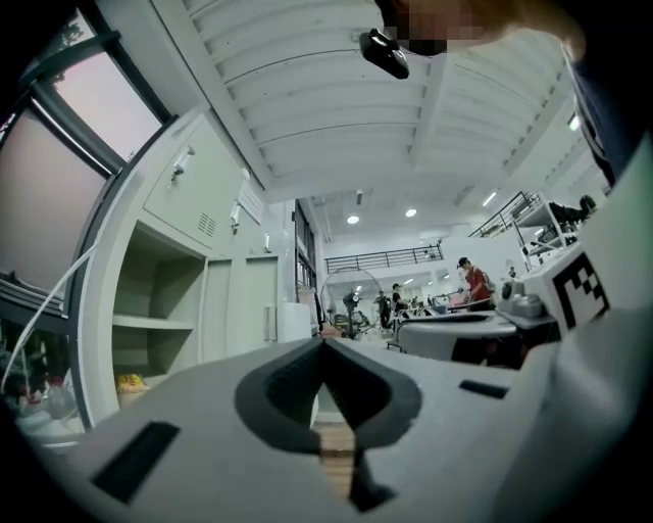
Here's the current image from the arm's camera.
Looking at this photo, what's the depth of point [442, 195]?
4.19 metres
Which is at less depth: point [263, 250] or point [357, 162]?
Point [263, 250]
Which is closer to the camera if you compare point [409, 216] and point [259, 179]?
Point [259, 179]
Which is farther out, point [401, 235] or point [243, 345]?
Point [401, 235]
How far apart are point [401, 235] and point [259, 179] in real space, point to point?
5.51 metres
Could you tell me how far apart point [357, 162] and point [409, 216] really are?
4.56 metres
